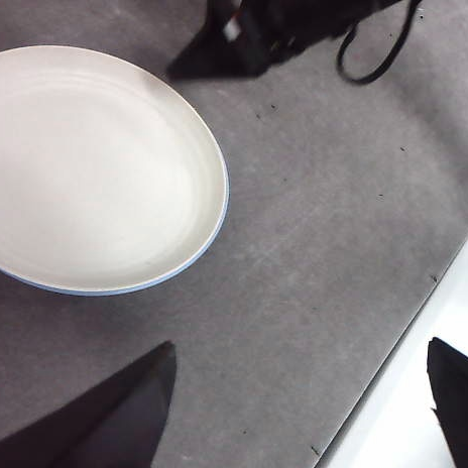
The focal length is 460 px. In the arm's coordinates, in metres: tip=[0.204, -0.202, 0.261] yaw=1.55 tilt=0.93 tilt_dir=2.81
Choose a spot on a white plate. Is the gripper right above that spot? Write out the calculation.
White plate: pixel (85, 166)
Going straight down, the gripper lands at: (173, 444)
Error right in the image ≈ -0.094 m
Error up in the image ≈ 0.177 m
Image right, in the arm's axes = (cos(yaw), sin(yaw)) = (cos(1.55), sin(1.55)) = (0.021, 1.000)
Image up, in the arm's axes = (-sin(yaw), cos(yaw)) = (-1.000, 0.021)
Move = error right × image right + error up × image up = -0.094 × (0.021, 1.000) + 0.177 × (-1.000, 0.021) = (-0.179, -0.090) m
New position = tip + move = (0.204, -0.202) + (-0.179, -0.090) = (0.025, -0.292) m
Length of the move = √((-0.179)² + (-0.090)²) = 0.200 m
Lined up (within 0.02 m)? 0.200 ≥ 0.02, so no
